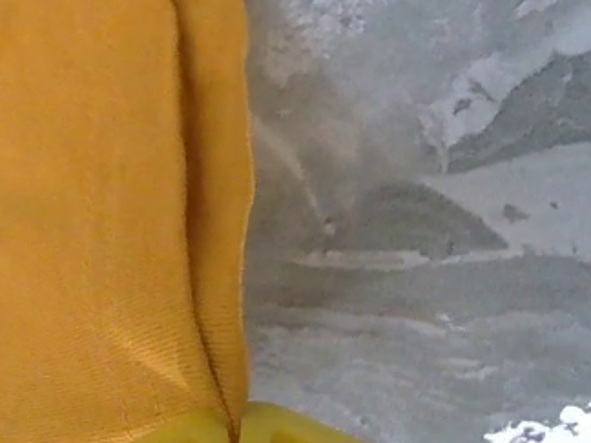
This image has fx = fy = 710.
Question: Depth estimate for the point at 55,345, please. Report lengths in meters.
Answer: Around 0.156 m.

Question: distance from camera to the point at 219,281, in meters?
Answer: About 0.137 m.

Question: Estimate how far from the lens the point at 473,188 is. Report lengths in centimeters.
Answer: Estimated at 12.4 cm.

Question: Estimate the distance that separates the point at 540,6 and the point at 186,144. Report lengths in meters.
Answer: Approximately 0.067 m.

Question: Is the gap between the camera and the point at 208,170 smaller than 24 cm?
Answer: yep

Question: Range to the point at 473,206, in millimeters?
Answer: 125 mm from the camera.

